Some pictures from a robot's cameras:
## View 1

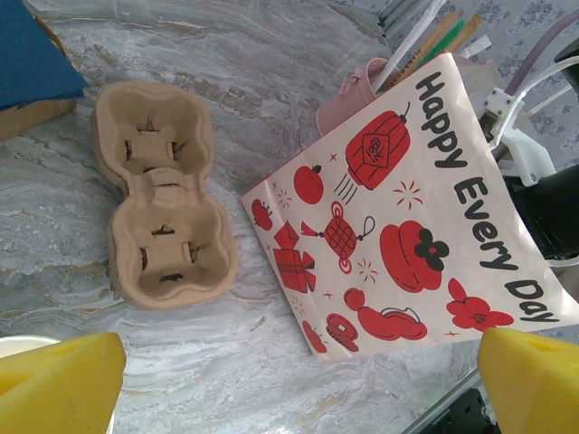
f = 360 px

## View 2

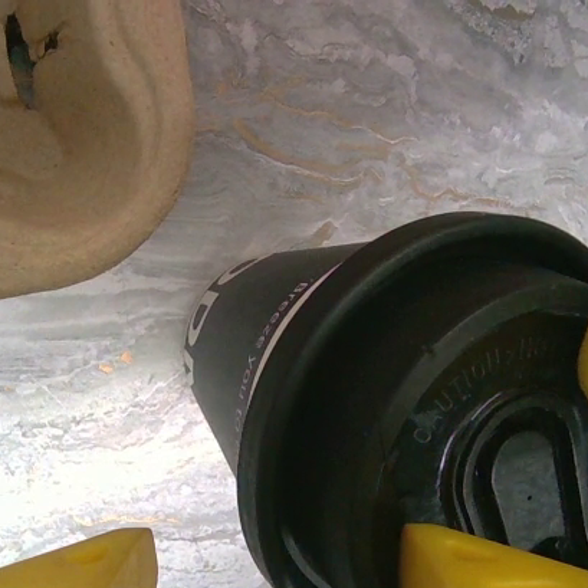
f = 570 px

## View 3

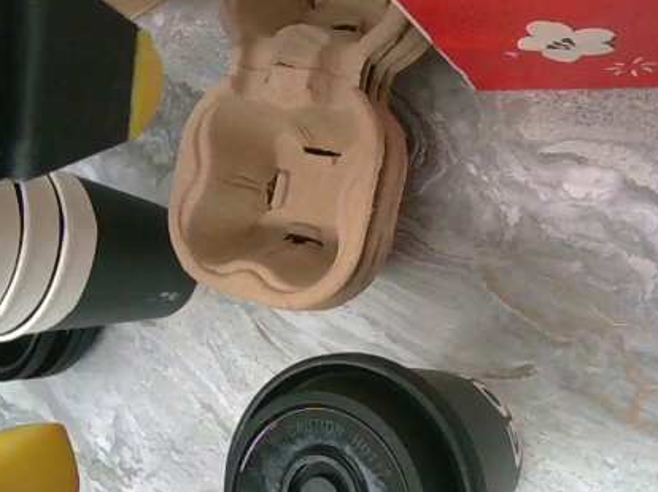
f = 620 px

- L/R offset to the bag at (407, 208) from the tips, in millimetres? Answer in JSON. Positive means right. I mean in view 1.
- {"right_mm": 75}
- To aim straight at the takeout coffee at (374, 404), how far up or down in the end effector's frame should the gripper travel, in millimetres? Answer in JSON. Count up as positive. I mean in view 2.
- {"up_mm": 28}
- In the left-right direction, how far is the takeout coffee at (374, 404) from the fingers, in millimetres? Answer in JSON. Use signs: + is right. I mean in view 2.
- {"right_mm": 15}
